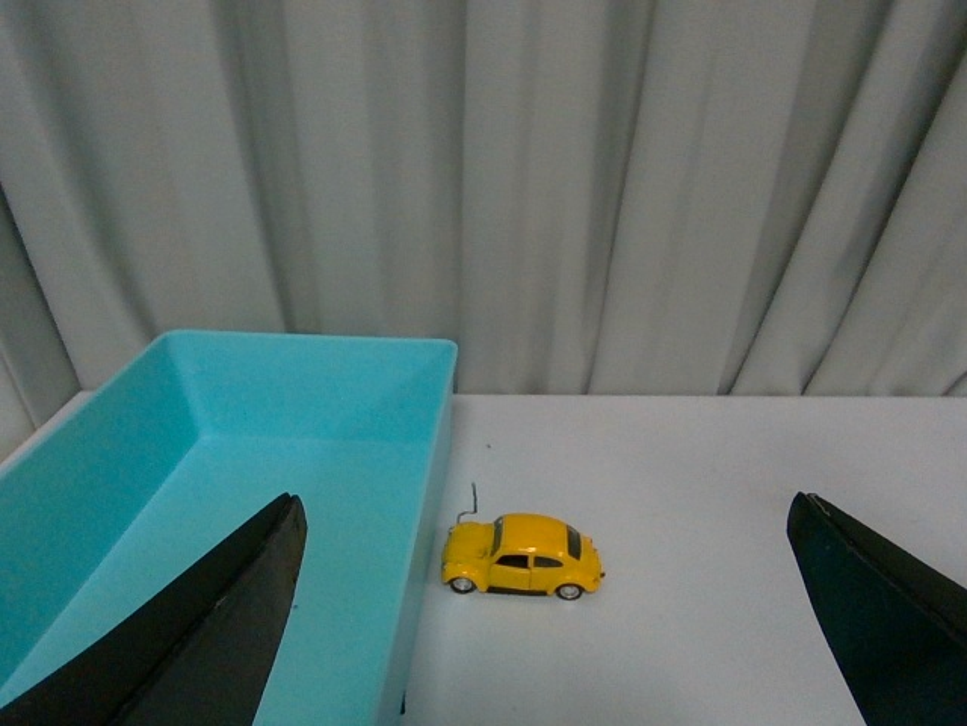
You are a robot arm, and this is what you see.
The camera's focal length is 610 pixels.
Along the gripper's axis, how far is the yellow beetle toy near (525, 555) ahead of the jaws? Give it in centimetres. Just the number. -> 19.2
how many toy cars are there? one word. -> one
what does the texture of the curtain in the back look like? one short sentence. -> it hangs in soft vertical folds.
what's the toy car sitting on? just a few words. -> a plain white tabletop
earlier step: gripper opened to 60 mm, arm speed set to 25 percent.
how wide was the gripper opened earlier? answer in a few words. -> 60 mm
